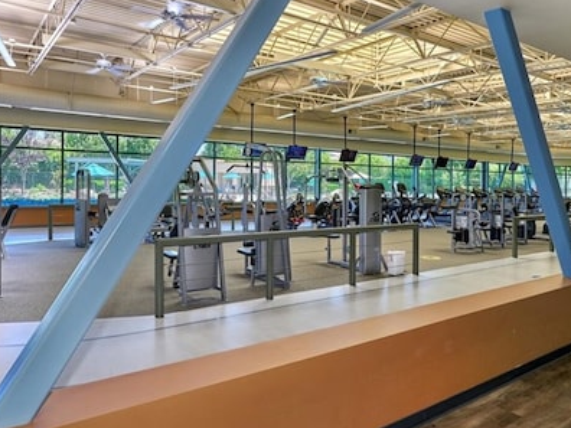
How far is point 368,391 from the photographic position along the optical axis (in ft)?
8.08

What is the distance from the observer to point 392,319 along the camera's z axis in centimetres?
284

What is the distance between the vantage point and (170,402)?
1.75m

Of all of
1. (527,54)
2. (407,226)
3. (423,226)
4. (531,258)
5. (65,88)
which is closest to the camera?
(407,226)

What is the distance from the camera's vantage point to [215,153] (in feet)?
51.6

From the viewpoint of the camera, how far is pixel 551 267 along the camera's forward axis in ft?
20.6

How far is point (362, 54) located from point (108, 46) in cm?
542

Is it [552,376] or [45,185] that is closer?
[552,376]

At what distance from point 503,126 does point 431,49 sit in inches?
409

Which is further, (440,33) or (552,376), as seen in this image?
(440,33)

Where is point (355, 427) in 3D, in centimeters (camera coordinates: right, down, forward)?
(35, 109, 240)

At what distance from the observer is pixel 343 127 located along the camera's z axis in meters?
16.3

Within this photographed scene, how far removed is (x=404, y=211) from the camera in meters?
13.8

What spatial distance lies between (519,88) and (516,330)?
1.93m

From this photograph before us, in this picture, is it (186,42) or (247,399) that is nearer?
(247,399)

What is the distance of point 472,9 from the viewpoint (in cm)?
349

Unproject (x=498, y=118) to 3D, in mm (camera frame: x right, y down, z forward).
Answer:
(7563, -3471, 16471)

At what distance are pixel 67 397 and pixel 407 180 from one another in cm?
2138

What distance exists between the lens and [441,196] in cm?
1379

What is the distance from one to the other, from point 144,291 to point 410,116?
512 inches

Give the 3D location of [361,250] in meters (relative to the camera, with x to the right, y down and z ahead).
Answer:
(1.03, 0.49, 6.37)

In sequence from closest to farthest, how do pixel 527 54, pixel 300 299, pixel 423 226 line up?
pixel 300 299 < pixel 527 54 < pixel 423 226

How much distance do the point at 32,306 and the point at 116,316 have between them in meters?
1.18
